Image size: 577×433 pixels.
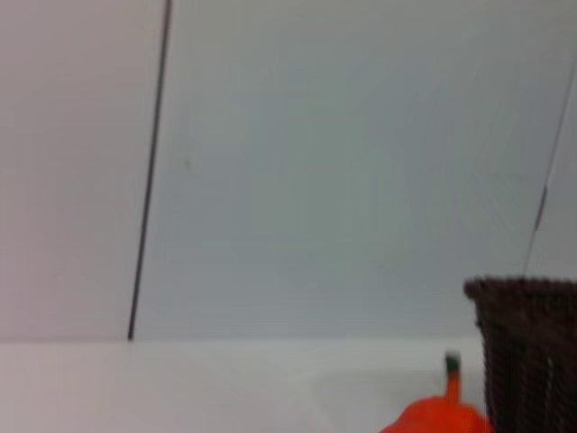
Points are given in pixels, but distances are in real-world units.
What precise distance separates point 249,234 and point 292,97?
15.1 cm

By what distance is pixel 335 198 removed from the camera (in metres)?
0.60

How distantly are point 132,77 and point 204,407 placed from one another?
0.32m

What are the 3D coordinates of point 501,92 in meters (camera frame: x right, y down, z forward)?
(0.244, -0.141, 0.617)

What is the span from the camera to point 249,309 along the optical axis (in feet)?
2.03

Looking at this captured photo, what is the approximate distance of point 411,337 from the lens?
698mm

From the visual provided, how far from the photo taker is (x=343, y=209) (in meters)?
0.61

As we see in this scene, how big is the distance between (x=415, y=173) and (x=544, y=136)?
0.17 metres

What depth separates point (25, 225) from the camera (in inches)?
20.72

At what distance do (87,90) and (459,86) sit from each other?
38.3 cm

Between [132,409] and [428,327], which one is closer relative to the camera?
[132,409]

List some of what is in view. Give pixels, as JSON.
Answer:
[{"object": "orange", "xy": [437, 418]}, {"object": "basket", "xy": [527, 353]}]

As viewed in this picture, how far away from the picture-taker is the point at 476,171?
63.9 cm

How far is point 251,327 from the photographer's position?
629 mm

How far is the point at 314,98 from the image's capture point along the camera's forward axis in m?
0.56

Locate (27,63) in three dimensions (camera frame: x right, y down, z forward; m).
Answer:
(-0.223, -0.136, 0.485)

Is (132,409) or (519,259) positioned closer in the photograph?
(132,409)
